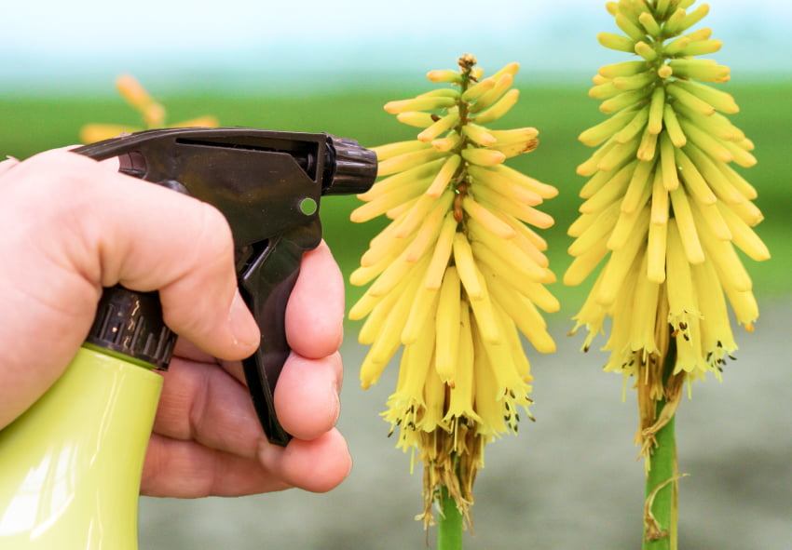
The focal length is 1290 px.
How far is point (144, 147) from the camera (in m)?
0.41
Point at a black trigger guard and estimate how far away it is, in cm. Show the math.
Pixel: (272, 318)
Opposite edges: (268, 439), (283, 234)
Span in pixels = sqrt((283 - 268)^2 + (439 - 234)^2) = 206 px
Real span ≈ 7.3 cm
Depth = focal length * real span / span in pixels = 1290 * 7.3 / 206 = 45.7 cm
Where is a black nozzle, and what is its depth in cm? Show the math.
Pixel: (349, 167)
Opposite edges: (348, 139), (350, 194)
Span in pixels = sqrt((350 - 348)^2 + (194 - 139)^2) = 55 px
Real span ≈ 2.0 cm
Depth = focal length * real span / span in pixels = 1290 * 2.0 / 55 = 46.9 cm
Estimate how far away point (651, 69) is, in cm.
58.1
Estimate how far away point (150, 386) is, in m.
0.41
